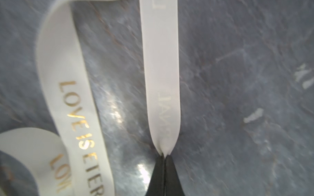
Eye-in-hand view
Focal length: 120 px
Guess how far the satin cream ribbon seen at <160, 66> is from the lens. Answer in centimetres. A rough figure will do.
Roughly 8 cm
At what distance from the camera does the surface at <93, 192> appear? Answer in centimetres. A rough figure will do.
Roughly 9 cm
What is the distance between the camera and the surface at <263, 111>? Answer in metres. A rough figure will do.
Roughly 0.09 m
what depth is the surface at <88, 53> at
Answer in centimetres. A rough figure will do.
Roughly 8 cm
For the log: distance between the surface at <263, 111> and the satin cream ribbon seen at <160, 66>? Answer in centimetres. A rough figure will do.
Roughly 9 cm
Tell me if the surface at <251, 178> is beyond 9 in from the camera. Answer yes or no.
No
